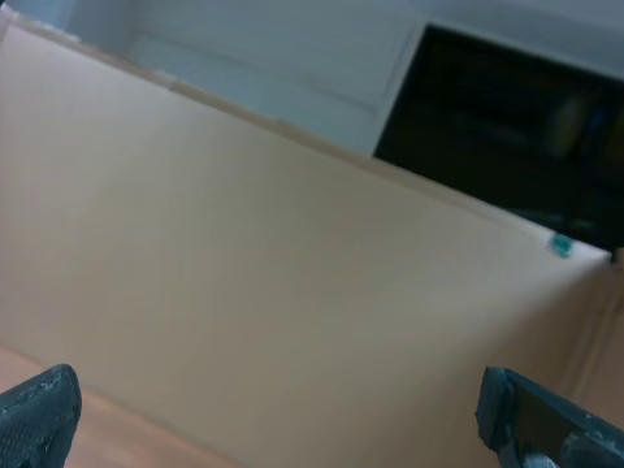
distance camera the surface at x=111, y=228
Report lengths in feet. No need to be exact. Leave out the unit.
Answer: 3
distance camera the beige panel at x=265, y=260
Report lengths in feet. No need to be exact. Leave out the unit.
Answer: 3
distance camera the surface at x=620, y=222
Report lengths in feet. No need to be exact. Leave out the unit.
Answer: 9
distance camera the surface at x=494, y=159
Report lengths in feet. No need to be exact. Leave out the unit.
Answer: 9
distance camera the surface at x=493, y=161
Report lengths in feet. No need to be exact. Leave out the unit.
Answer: 9
